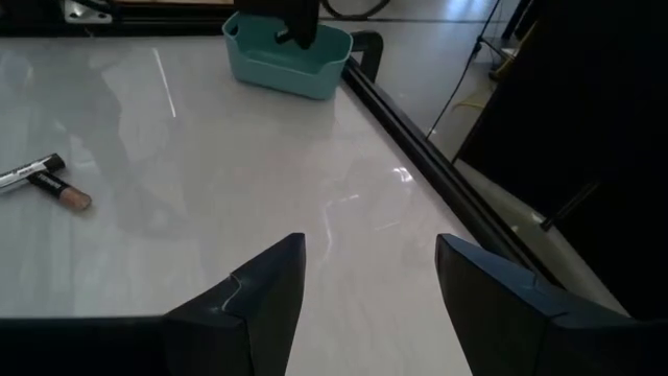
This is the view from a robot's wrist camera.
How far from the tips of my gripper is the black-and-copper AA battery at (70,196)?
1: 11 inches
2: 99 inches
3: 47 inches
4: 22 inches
1
